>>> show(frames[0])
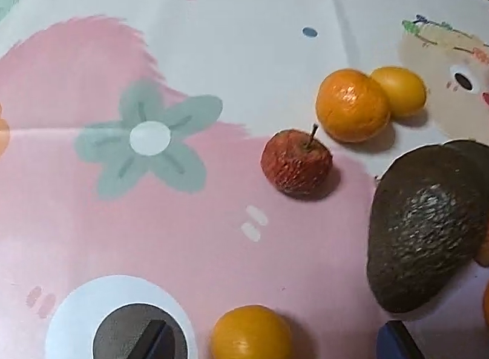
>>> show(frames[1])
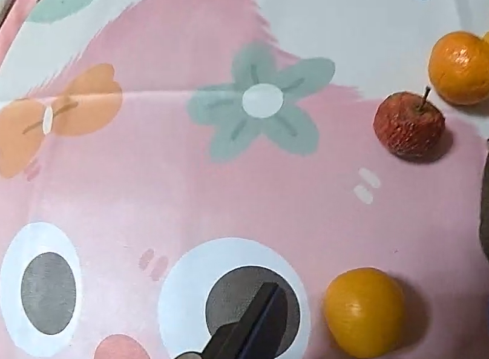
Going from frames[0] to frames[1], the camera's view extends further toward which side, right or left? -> Left.
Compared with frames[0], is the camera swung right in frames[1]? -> No.
